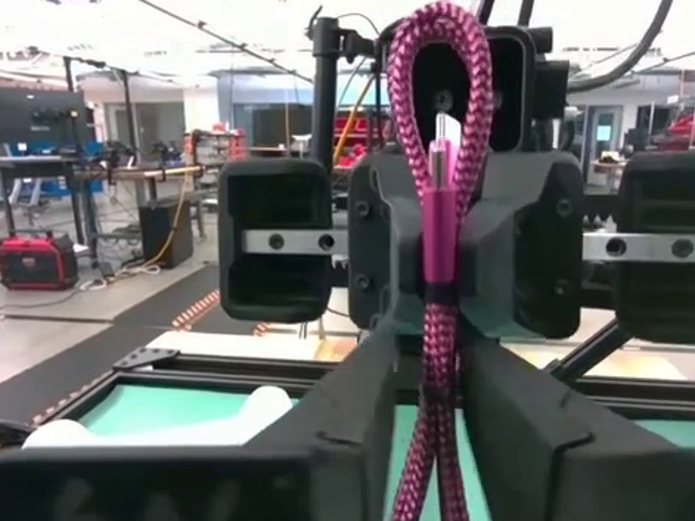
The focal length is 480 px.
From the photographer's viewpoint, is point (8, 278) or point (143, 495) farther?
point (8, 278)

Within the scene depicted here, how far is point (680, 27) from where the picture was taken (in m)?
4.424

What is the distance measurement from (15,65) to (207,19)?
1.940 meters

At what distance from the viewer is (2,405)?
2104 mm

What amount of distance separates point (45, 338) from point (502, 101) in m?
3.166

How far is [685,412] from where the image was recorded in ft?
1.610

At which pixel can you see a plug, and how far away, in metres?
[441,170], 0.100 metres

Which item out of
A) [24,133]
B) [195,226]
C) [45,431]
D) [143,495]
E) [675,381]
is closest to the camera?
[143,495]

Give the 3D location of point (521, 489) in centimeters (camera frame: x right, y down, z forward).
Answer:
(2.4, 3.2, 6.4)

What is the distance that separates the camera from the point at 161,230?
4115 millimetres

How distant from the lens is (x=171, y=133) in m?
5.198

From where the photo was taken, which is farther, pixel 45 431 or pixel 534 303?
pixel 45 431

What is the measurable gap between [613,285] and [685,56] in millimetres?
5830

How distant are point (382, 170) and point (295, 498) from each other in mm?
127

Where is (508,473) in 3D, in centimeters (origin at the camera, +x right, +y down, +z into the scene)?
(2.4, 3.2, 6.9)

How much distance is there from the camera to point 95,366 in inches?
95.09

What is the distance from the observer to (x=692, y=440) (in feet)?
1.491

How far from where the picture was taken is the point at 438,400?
9.7 centimetres
